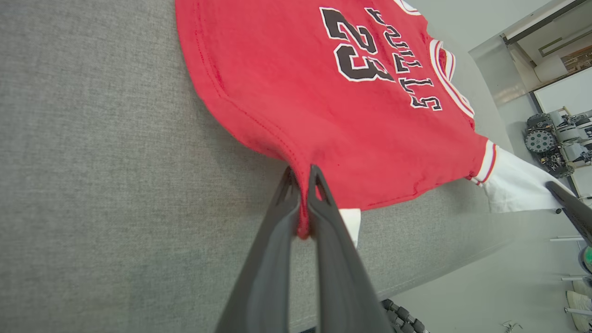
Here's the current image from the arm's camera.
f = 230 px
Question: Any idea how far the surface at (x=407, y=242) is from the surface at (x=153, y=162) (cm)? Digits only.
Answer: 24.0

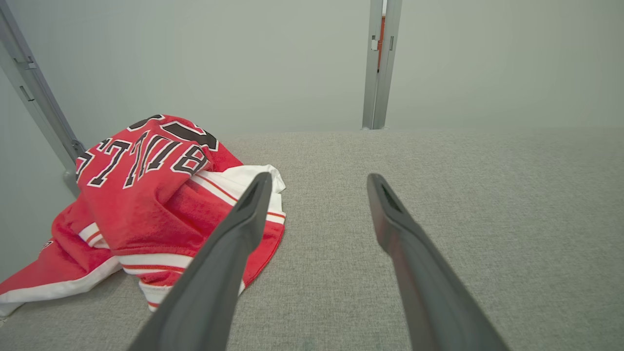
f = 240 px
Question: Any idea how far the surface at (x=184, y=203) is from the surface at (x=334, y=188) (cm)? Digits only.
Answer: 16.4

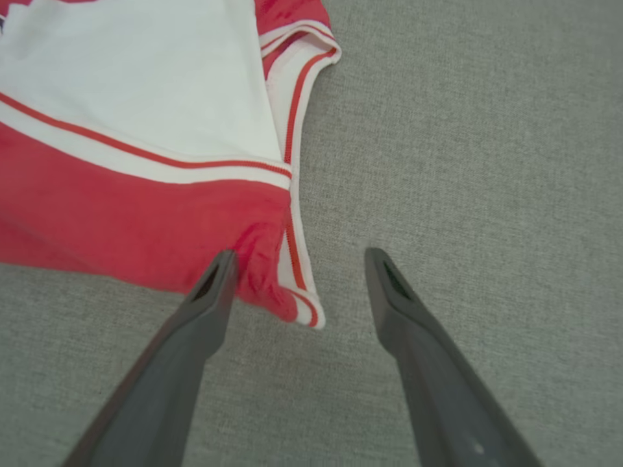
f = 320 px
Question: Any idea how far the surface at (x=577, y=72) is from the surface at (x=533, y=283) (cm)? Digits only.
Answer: 14.1

